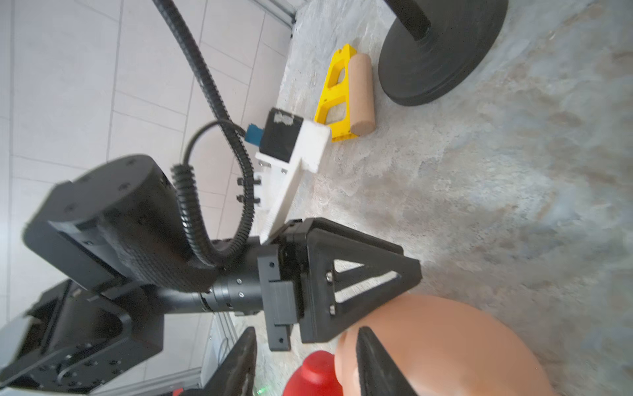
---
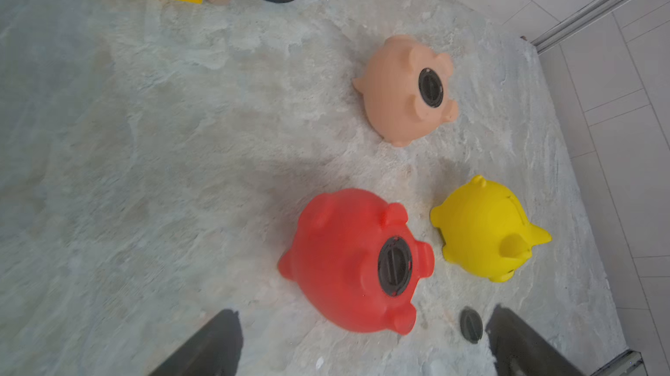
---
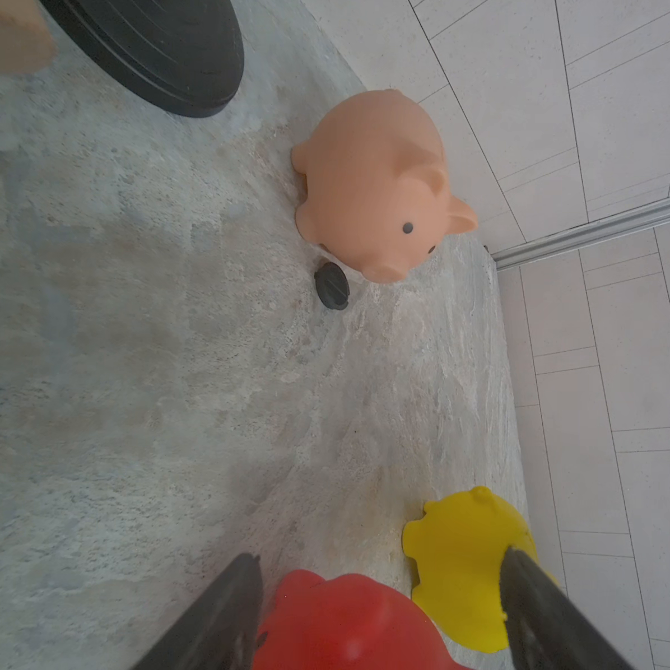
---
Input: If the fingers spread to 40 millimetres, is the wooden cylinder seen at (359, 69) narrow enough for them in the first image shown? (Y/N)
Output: Y
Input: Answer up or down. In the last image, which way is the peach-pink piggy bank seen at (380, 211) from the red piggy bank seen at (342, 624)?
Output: Up
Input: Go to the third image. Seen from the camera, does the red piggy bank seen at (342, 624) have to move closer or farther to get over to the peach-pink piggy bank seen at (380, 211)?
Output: Farther
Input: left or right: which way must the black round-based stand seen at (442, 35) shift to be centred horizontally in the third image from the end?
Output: Left
